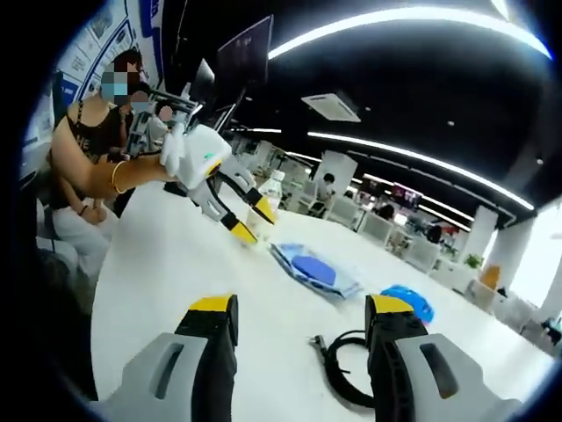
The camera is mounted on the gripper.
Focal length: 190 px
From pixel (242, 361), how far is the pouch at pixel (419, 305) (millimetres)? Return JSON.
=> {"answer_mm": 322}
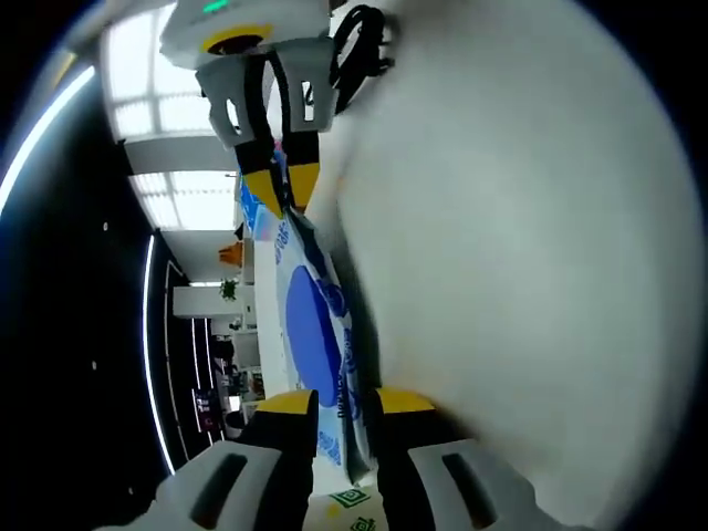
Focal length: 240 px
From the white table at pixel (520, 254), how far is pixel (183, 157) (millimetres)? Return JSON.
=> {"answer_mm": 3735}
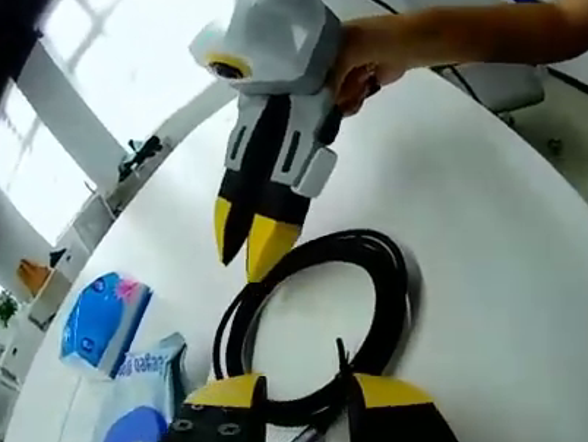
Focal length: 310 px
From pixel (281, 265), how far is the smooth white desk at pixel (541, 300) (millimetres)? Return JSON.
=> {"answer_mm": 180}
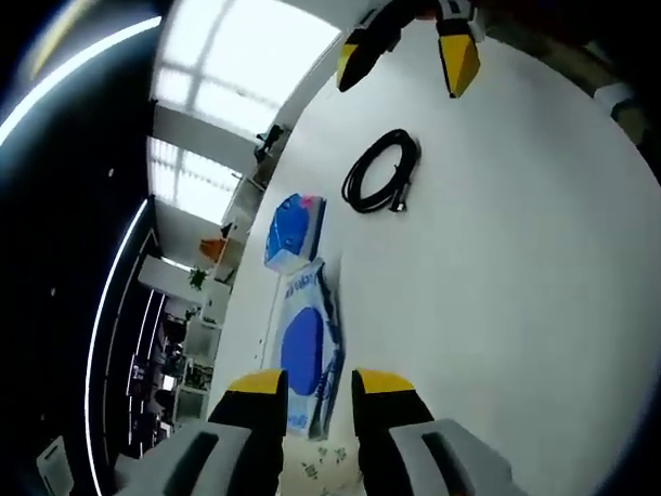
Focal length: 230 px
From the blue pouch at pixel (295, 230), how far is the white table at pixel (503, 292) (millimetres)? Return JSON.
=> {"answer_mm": 324}
